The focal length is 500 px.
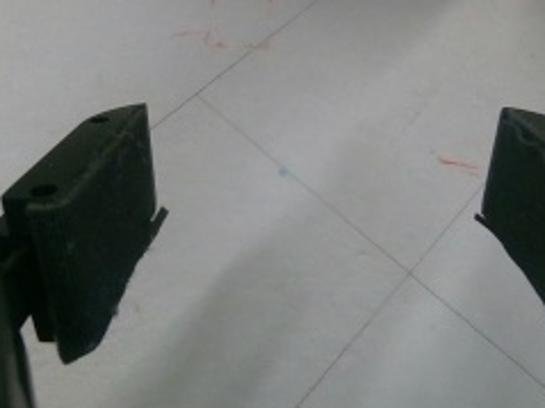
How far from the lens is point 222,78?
175 mm

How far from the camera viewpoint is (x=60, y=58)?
179mm

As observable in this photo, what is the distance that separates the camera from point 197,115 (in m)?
0.169

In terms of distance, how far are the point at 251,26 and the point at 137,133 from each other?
0.340ft

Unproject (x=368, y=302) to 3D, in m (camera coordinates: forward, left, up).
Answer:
(0.142, -0.027, -0.028)

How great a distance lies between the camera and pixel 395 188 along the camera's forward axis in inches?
6.19

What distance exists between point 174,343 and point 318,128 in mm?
82

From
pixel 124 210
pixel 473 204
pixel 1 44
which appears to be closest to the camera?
pixel 124 210

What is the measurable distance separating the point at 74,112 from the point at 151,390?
95 mm

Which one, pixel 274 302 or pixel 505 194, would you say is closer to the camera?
pixel 505 194

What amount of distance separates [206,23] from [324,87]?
5.3 centimetres

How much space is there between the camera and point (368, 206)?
6.07 inches

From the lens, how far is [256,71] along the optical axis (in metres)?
0.177

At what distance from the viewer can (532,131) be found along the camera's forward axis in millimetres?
88

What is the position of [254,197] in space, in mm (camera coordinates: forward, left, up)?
(156, 6, 2)

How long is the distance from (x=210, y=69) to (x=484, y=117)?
3.85 inches

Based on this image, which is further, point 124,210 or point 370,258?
point 370,258

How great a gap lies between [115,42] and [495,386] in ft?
0.550

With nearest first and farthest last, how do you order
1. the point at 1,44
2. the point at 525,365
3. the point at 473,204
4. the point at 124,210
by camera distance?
the point at 124,210
the point at 525,365
the point at 473,204
the point at 1,44

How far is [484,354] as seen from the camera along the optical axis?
135 millimetres

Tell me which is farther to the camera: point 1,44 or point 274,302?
point 1,44

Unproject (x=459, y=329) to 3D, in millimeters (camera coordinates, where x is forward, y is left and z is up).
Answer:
(138, -52, -35)

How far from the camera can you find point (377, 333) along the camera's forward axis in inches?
5.43
